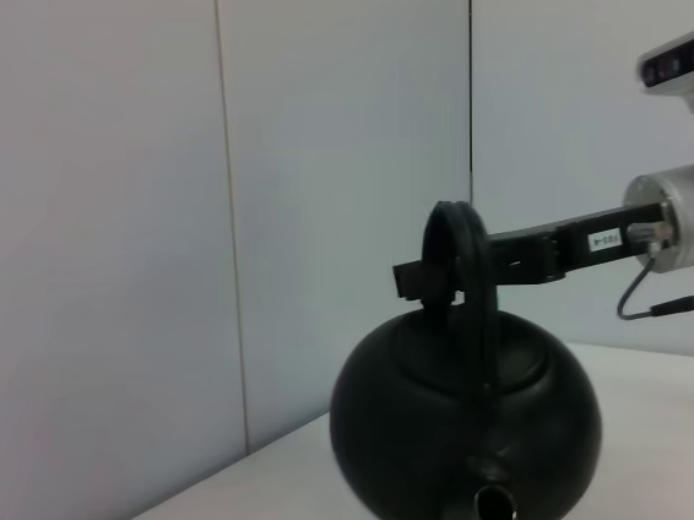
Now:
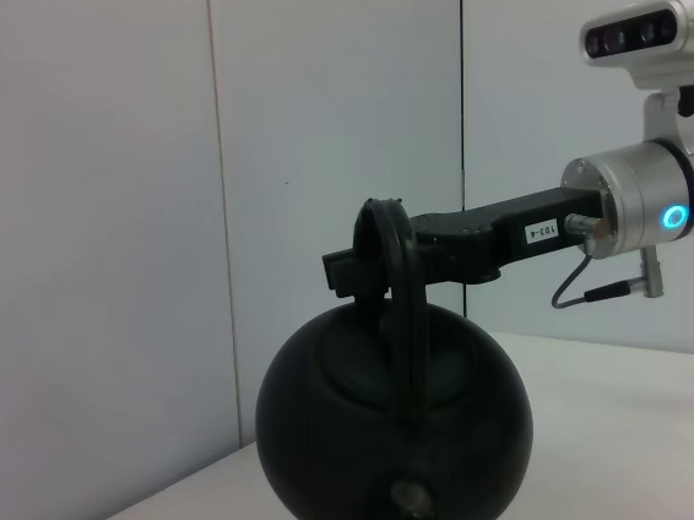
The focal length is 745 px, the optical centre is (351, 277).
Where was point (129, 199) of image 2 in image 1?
[134, 202]
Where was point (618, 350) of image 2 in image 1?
[629, 353]
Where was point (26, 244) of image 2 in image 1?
[29, 249]
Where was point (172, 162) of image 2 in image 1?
[178, 164]
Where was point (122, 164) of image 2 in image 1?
[127, 166]
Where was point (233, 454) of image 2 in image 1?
[241, 461]
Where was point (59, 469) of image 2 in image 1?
[63, 479]
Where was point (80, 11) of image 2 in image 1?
[84, 9]
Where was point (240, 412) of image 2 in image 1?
[247, 419]
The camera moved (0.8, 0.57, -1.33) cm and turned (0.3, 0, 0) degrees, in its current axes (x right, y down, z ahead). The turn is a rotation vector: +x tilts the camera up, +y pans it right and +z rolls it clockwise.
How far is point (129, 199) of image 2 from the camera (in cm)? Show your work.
Same point in image 1: (134, 202)
Lens distortion: small
Without the rotation = (134, 202) rotated by (-0.3, 0, 0) degrees = (134, 206)
Parallax in y = 206 - 199 = 7 px, too small to triangulate
Depth: about 51.0 cm
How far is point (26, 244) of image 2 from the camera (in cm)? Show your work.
Same point in image 1: (29, 249)
Lens distortion: small
Without the rotation = (29, 249) rotated by (-0.3, 0, 0) degrees = (29, 253)
Parallax in y = 253 - 244 = 9 px, too small to triangulate
Depth: about 45.4 cm
